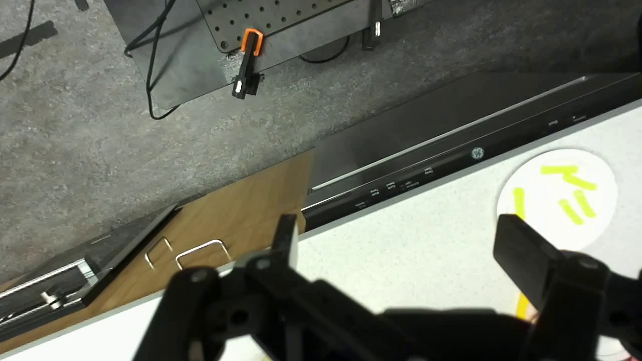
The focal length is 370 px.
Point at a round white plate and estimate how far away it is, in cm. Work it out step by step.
Position in the image: (544, 208)
Opposite edges: (516, 169), (611, 220)
Span in the image = √((611 - 516)² + (220 - 169)²) = 108 px
Actual span ≈ 16.6 cm
Distance = focal length · actual span / span in the image = 370 · 16.6 / 108 = 56.9 cm
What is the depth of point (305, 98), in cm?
129.2
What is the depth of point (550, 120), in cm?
57.5
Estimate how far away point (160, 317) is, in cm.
9.2
